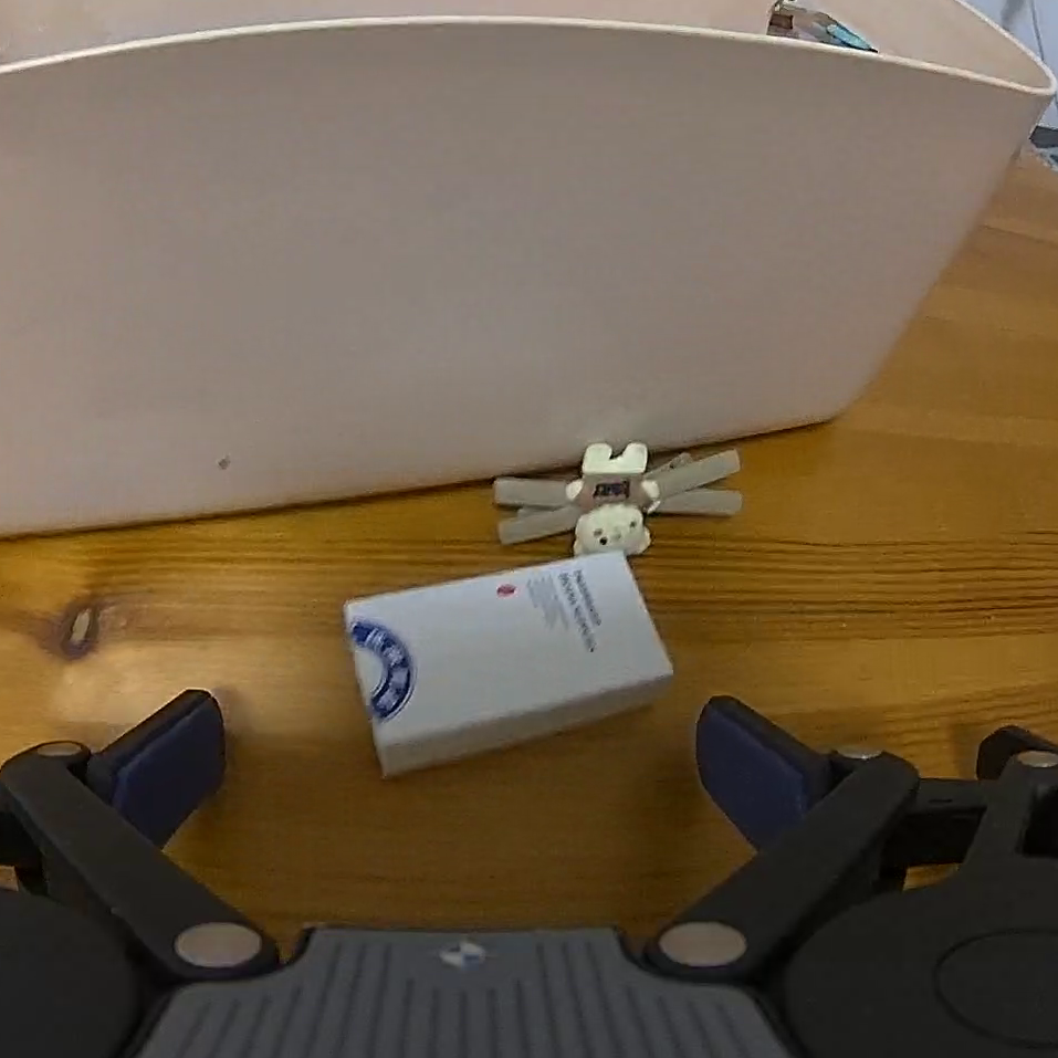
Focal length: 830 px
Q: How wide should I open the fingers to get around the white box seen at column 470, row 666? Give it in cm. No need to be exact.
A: 3 cm
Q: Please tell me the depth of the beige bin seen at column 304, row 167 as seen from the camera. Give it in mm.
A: 107 mm
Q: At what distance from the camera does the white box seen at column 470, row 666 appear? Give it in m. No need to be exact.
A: 0.15 m
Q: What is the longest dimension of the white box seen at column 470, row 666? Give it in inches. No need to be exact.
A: 2 in
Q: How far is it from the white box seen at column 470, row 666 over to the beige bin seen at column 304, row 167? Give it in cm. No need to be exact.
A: 9 cm
